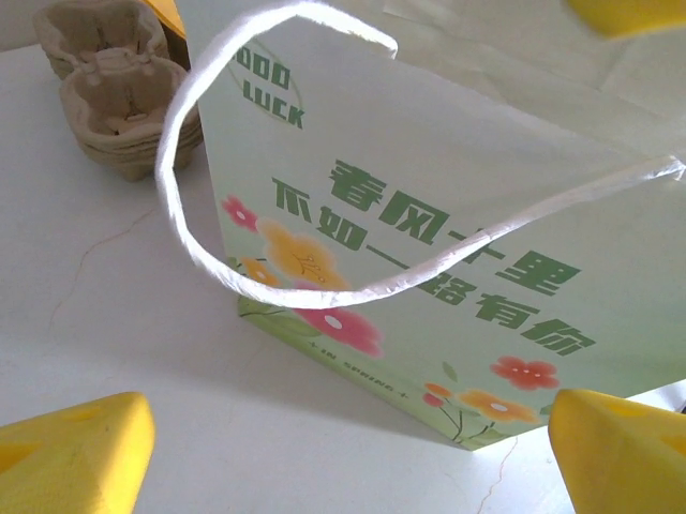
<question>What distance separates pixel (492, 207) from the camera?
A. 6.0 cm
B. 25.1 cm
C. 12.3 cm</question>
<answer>C.</answer>
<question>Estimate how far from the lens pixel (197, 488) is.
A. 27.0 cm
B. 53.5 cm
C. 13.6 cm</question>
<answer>A.</answer>
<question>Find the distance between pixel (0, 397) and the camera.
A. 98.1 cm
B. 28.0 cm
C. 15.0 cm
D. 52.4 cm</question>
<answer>B.</answer>
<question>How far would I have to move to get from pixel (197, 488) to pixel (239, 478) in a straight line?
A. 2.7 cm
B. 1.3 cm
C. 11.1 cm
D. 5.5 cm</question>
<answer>A.</answer>
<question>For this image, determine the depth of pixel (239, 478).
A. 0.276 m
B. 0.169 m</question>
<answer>A.</answer>
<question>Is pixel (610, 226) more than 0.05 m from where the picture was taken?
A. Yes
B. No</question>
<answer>A.</answer>
